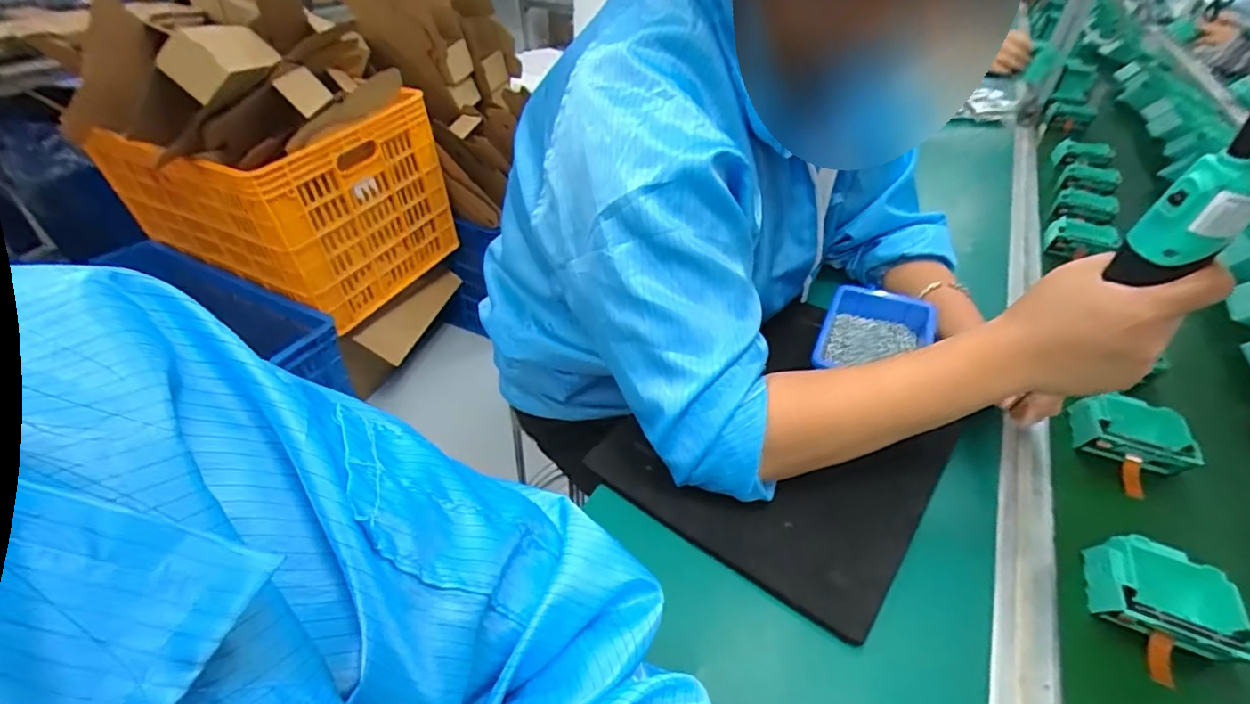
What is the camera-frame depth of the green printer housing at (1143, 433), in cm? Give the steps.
Edges: (1068, 413), (1202, 452)
Physical size across the view ≈ 12.6 cm
Size in the image = √((1202 - 1068)² + (452 - 413)²) = 140 px
Focal length ≈ 560 px
Depth = focal length · physical size / size in the image = 560 · 12.6 / 140 = 50.4 cm
